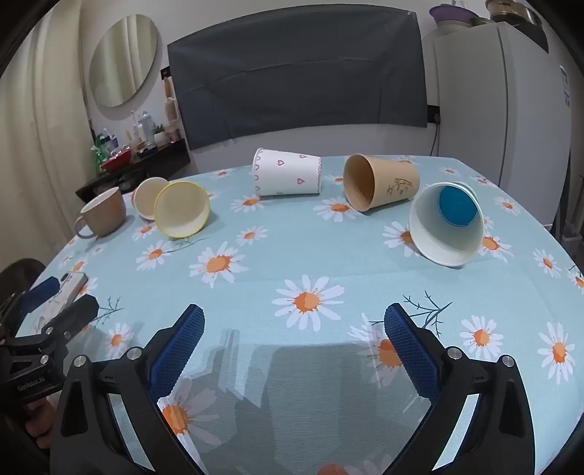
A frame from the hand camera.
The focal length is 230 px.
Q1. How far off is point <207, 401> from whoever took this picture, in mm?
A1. 108

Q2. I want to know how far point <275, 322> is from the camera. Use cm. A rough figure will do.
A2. 16

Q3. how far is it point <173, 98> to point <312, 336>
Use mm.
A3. 1181

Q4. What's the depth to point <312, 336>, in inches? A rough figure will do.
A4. 6

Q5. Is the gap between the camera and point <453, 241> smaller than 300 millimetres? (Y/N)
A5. Y.

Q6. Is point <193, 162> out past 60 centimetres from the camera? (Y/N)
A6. Y.

